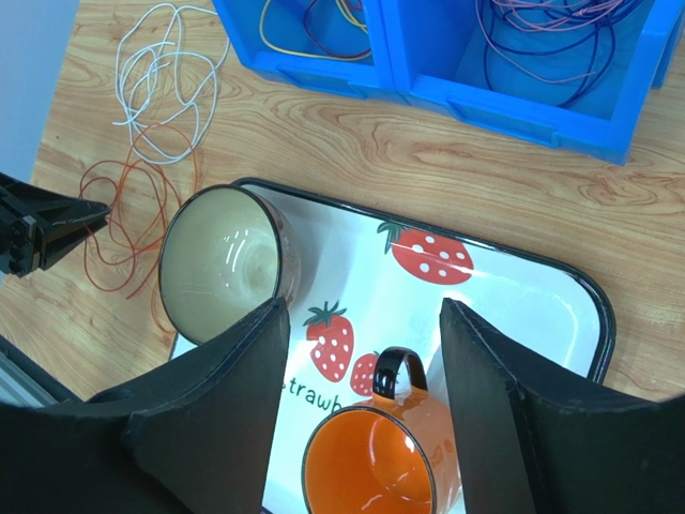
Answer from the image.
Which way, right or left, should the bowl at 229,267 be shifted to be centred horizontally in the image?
Right.

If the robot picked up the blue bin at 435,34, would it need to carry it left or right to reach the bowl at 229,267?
Left.

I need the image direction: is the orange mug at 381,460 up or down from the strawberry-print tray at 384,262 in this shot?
Down.

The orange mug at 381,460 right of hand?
Yes.

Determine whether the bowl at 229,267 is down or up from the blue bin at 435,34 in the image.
Down.

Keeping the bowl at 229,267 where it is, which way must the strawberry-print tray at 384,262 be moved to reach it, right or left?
Left.

